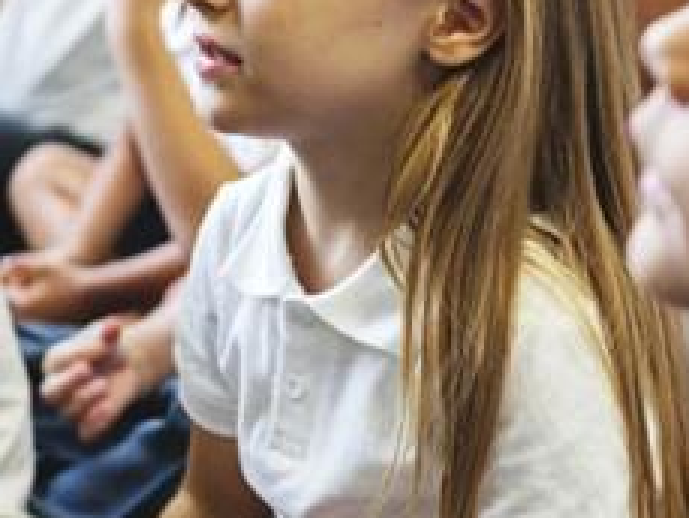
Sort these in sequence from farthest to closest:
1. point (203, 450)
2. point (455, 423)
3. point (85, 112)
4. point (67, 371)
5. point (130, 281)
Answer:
point (85, 112) → point (130, 281) → point (67, 371) → point (203, 450) → point (455, 423)

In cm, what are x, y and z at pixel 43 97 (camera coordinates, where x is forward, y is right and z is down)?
(214, -33, -18)

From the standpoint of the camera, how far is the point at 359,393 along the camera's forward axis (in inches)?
40.0

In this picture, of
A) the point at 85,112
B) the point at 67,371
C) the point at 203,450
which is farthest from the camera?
the point at 85,112

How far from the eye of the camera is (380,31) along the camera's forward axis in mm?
994

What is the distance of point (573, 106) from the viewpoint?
1.03 meters

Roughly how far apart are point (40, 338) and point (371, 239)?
0.65m

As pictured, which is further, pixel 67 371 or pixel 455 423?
pixel 67 371

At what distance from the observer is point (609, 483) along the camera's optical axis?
0.98 metres

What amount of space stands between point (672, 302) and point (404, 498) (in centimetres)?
32

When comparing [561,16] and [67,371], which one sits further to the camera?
[67,371]

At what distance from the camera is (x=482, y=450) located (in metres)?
0.98

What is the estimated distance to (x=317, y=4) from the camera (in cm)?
99

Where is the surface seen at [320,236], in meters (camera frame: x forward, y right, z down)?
(1.07, -0.01, -0.01)

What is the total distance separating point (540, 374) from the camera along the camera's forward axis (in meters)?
0.98

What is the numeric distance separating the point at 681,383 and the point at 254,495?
0.86ft

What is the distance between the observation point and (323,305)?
1.01 meters

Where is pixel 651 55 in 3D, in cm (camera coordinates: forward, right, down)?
(72, 11, -7)

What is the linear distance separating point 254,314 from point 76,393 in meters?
0.39

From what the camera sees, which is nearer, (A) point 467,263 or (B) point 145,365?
(A) point 467,263

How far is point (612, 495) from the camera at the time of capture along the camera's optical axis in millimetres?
977

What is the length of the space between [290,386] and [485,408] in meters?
0.12

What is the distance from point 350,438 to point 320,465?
3 cm
